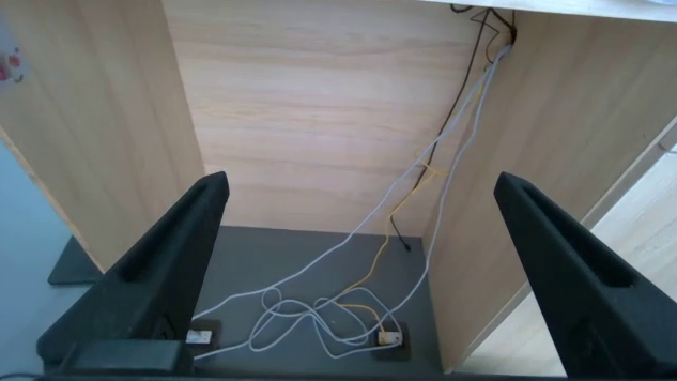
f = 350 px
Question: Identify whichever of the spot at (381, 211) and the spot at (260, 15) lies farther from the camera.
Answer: The spot at (381, 211) lies farther out.

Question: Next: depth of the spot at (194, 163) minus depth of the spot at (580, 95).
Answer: 0.431m more distance.

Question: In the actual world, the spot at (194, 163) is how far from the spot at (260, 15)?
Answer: I'd say 0.423m.

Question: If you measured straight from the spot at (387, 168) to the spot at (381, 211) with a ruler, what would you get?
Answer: Straight line: 0.181m.

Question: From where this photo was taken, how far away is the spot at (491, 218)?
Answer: The camera is 0.774m from the spot at (491, 218).

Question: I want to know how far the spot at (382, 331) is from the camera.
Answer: 1.030m or so.

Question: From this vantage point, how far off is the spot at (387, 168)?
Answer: 1.038m from the camera.

